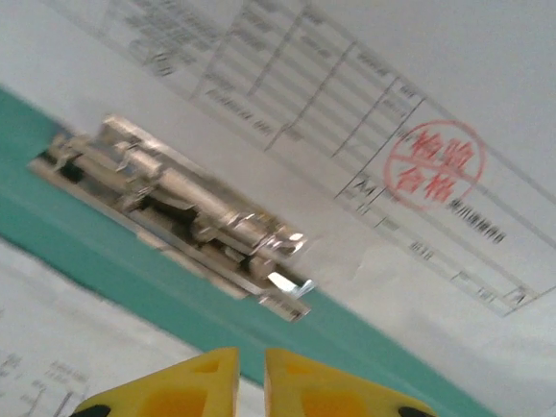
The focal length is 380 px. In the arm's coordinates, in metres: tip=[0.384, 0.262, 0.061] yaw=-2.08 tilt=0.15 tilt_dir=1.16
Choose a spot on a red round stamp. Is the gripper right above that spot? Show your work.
Red round stamp: pixel (436, 165)
Where the gripper would land: (270, 273)
Gap right in the image: about 0.045 m
Gap up in the image: about 0.041 m
Image right, in the arm's axes = (cos(yaw), sin(yaw)) = (cos(-2.08), sin(-2.08)) = (-0.487, -0.873)
Image up, in the arm's axes = (-sin(yaw), cos(yaw)) = (0.873, -0.487)
Move = gap right * image right + gap up * image up = 0.045 * (-0.487, -0.873) + 0.041 * (0.873, -0.487) = (0.014, -0.059) m
New position = tip + move = (0.384, 0.262) + (0.014, -0.059) = (0.398, 0.203) m
Length of the move = sqrt(0.014^2 + (-0.059)^2) = 0.061 m
Lined up (within 0.02 m)? 0.061 >= 0.02, so no
